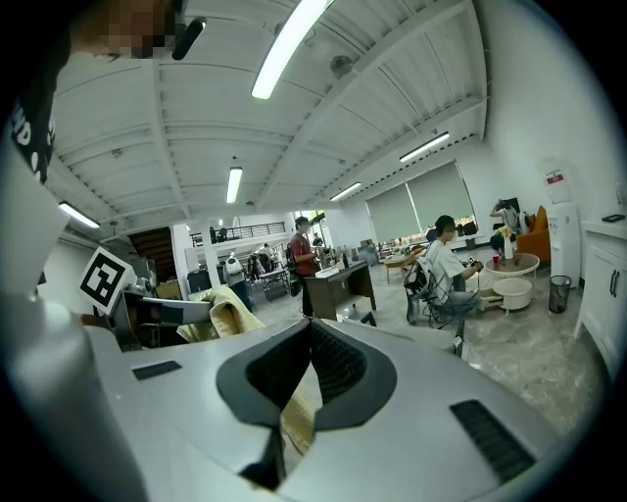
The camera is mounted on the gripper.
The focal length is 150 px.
Input: I want the one farther from the camera, the surface at 206,280 or the surface at 405,157.
Output: the surface at 206,280
Input: Tell me: the surface at 364,200 or the surface at 306,121, which is nearer the camera?
Output: the surface at 306,121
Input: So how far is the surface at 206,280 from the surface at 287,190?
Output: approx. 10.7 feet
Input: How far from the surface at 364,200 is the surface at 405,157?
Output: approx. 6.8 feet
Input: Quick one: depth of the surface at 287,190?
Output: approx. 12.9 feet
